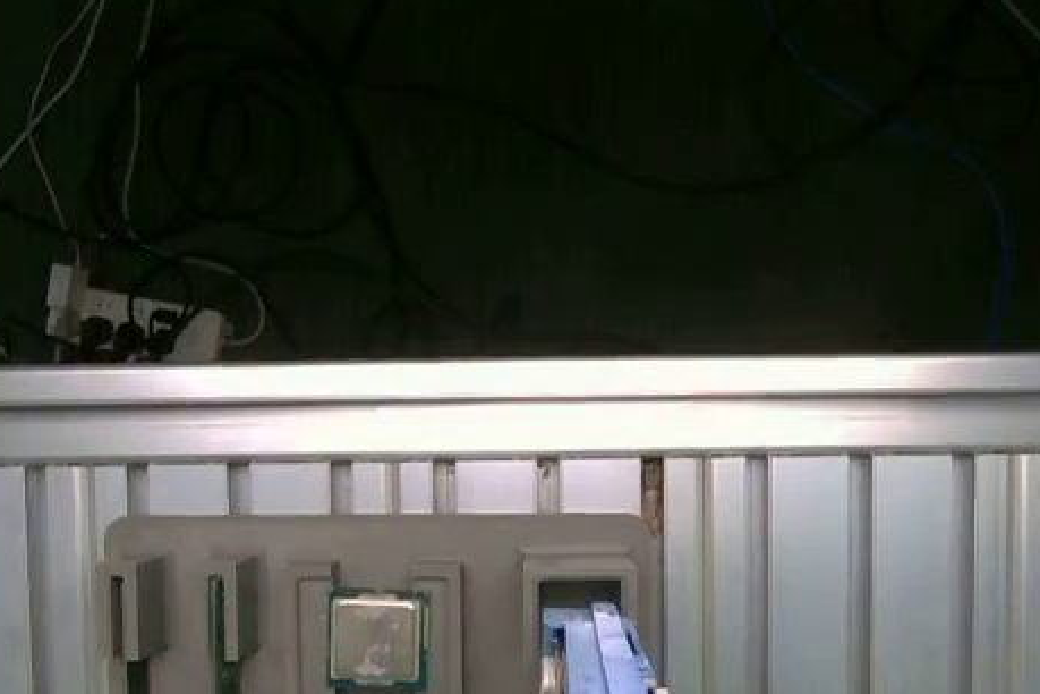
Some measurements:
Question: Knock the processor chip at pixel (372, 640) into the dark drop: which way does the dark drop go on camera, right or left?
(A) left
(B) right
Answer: B

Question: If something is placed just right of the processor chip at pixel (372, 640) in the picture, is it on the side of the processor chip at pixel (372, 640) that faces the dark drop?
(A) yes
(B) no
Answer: A

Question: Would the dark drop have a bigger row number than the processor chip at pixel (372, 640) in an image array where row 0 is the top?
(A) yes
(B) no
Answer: B

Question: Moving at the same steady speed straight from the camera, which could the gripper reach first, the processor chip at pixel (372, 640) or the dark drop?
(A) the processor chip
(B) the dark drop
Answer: A

